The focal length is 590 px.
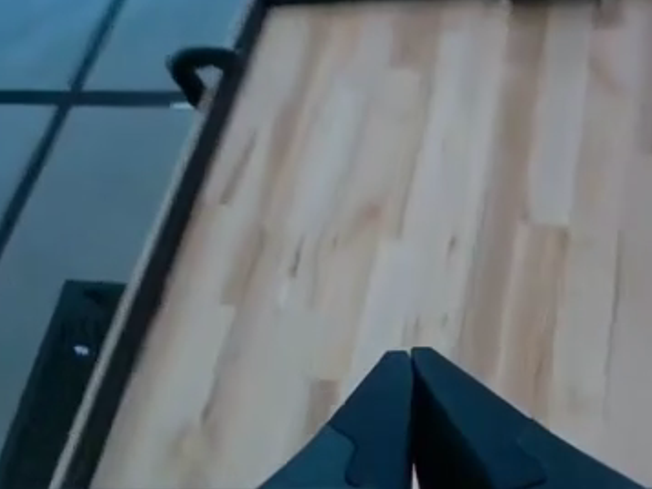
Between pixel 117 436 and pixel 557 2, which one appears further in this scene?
pixel 557 2

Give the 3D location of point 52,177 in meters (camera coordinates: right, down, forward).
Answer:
(-0.962, -0.233, 2.131)

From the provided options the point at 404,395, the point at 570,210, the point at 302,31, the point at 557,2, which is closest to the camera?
the point at 404,395

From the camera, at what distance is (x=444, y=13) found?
0.696m

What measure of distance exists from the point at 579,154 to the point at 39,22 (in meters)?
2.663

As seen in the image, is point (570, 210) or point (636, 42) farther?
point (636, 42)

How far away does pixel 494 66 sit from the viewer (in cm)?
63.9

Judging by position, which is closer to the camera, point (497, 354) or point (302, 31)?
point (497, 354)

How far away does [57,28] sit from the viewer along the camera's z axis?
8.381 feet

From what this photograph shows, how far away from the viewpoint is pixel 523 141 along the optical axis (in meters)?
0.585

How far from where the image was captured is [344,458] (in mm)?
65

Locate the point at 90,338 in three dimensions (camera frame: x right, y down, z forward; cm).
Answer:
(-38.8, 15.6, 98.6)

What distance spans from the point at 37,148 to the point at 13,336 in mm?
748

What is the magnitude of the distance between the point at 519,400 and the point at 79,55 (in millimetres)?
2413

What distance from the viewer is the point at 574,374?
469mm

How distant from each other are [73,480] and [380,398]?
1.877 ft

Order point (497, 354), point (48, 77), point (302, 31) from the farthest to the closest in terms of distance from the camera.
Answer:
point (48, 77)
point (302, 31)
point (497, 354)

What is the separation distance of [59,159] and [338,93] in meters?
1.763

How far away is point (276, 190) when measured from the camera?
65.7 cm

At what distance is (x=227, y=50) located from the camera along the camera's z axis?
735 millimetres

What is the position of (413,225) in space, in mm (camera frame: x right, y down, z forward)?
(87, -18, 582)

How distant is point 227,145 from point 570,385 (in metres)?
0.462

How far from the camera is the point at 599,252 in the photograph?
0.508 m
